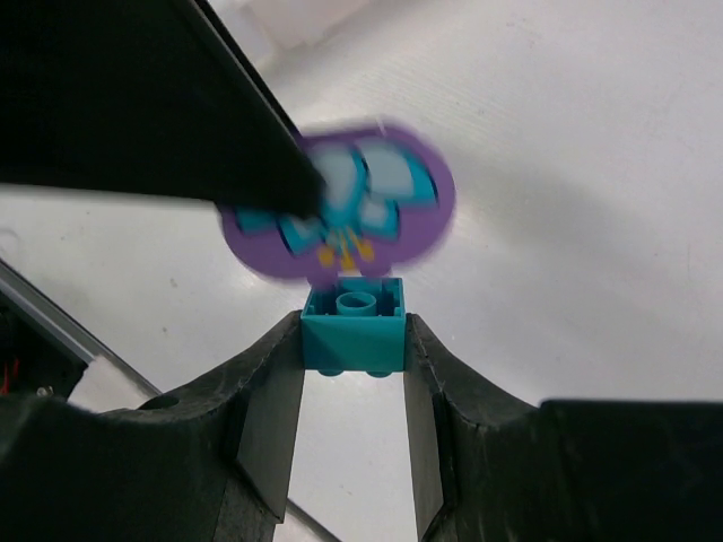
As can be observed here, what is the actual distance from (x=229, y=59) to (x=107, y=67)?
0.079 ft

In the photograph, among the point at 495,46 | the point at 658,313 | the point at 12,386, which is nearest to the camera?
the point at 658,313

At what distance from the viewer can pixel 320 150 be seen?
0.123 meters

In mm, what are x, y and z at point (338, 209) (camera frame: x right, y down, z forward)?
(-9, -16, 123)

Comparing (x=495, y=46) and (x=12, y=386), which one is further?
(x=12, y=386)

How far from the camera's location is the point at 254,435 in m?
0.084

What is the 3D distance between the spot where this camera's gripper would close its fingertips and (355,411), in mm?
195

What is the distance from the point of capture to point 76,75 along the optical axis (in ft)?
0.288

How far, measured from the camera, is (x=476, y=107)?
0.316 metres

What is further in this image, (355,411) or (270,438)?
(355,411)

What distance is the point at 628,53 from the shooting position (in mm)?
291

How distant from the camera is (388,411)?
1.041ft

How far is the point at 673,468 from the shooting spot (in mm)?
30

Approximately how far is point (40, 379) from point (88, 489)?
0.451 m

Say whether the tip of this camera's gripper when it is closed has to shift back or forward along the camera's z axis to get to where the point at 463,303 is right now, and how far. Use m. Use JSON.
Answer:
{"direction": "forward", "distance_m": 0.160}

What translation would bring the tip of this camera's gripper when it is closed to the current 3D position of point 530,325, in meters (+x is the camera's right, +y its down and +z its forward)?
(0.112, 0.020, 0.147)

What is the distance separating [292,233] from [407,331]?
0.044m

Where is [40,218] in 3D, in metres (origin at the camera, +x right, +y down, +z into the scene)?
(-0.318, -0.049, 0.422)

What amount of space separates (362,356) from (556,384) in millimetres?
204

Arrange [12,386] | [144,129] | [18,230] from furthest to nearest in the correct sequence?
[18,230]
[12,386]
[144,129]

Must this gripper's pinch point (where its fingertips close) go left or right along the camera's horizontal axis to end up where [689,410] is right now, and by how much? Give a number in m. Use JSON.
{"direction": "right", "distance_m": 0.030}

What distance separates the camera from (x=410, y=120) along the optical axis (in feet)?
1.079

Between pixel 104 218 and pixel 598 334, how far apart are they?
0.416 meters

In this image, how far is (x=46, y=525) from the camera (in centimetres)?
3.7

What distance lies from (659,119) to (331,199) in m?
0.267

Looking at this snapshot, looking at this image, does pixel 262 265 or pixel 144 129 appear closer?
pixel 144 129

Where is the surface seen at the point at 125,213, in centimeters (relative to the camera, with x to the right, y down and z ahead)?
(-21.9, -4.9, 39.4)
